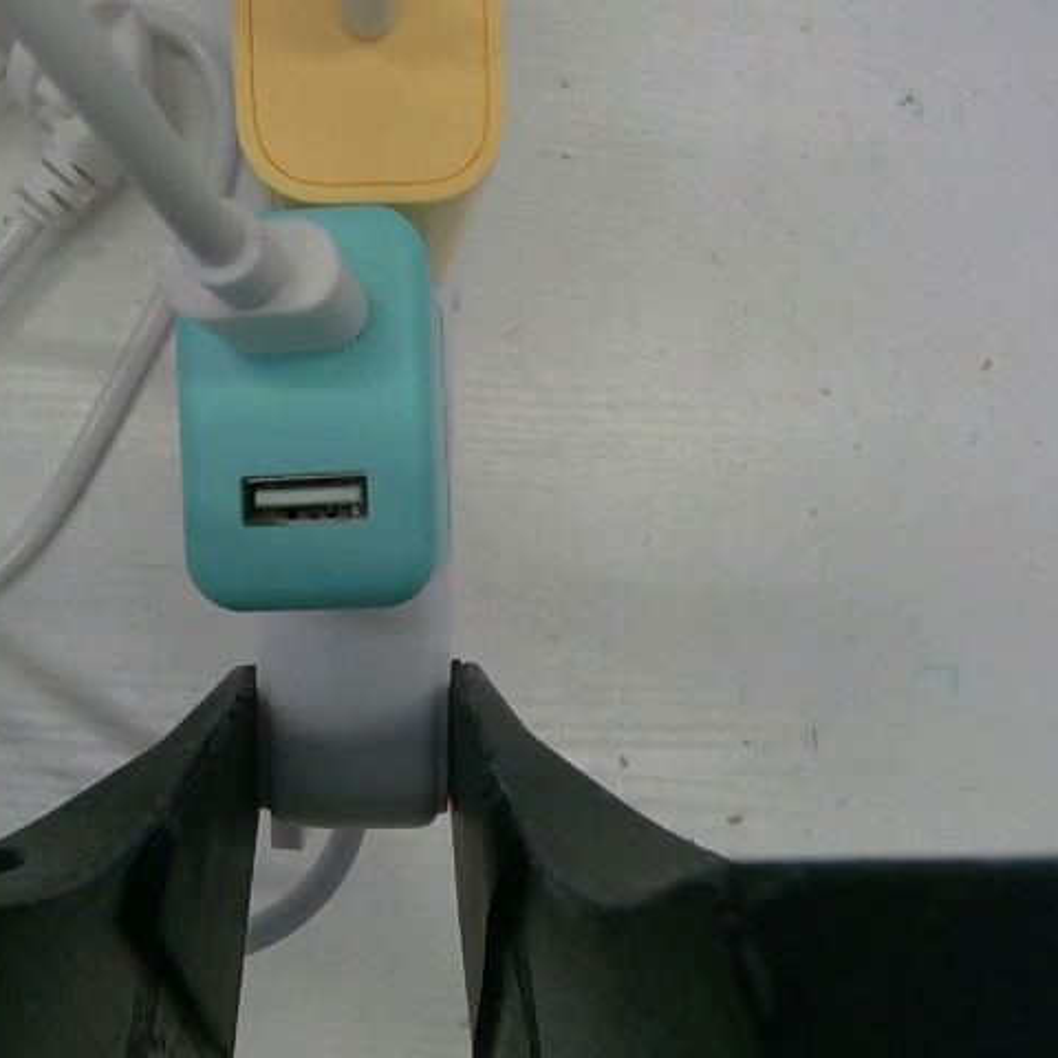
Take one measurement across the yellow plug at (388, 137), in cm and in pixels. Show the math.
Real size ~ 3.5 cm
Opposite edges: (241, 137), (501, 137)
Apparent size = 501 - 241 = 260 px
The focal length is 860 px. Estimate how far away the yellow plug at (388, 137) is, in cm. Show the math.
Distance = focal length * real size / apparent size = 860 * 3.5 / 260 = 11.6 cm
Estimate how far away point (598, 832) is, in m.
0.079
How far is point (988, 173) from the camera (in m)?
0.220
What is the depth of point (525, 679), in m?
0.212
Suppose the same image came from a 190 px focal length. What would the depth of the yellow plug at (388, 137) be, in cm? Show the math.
Distance = focal length * real size / apparent size = 190 * 3.5 / 260 = 2.6 cm
